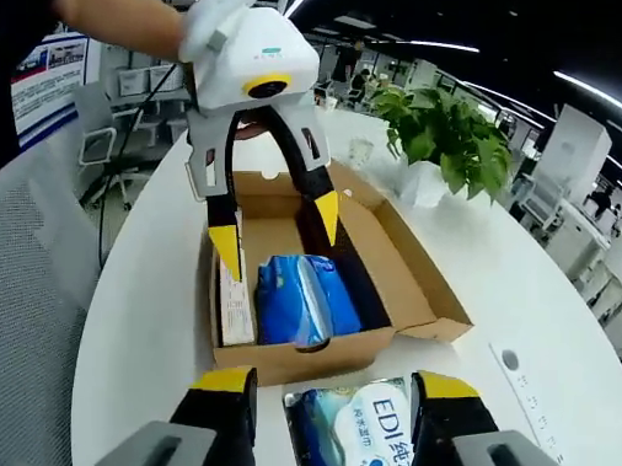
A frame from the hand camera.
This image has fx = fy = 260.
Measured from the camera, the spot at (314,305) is 0.250 m away.
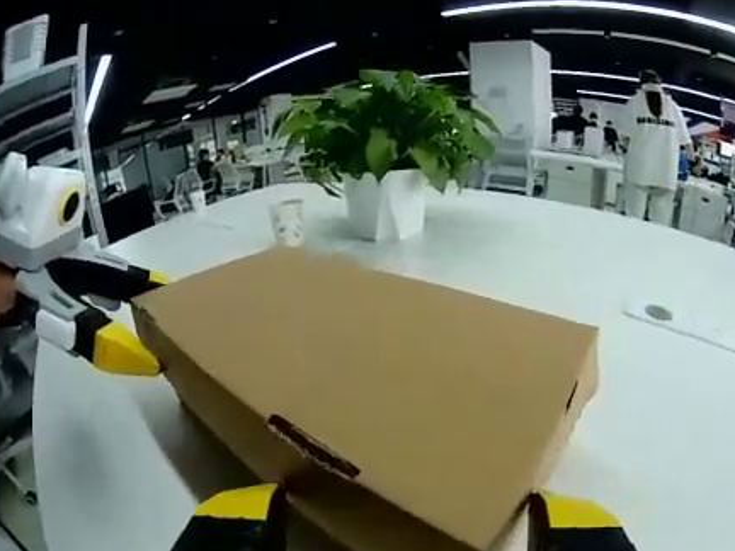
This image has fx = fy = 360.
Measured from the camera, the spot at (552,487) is 0.169 m away.
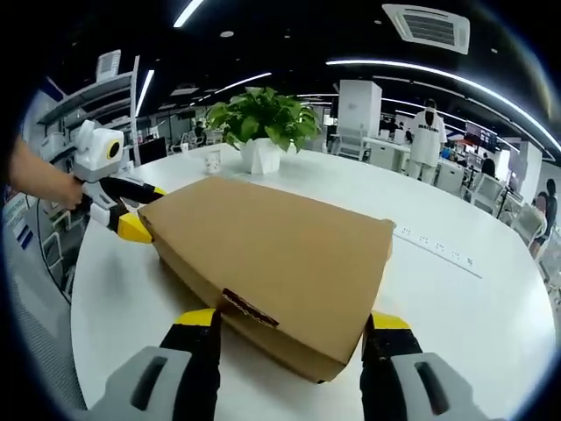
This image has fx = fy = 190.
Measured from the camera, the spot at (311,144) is 5.066 m away.
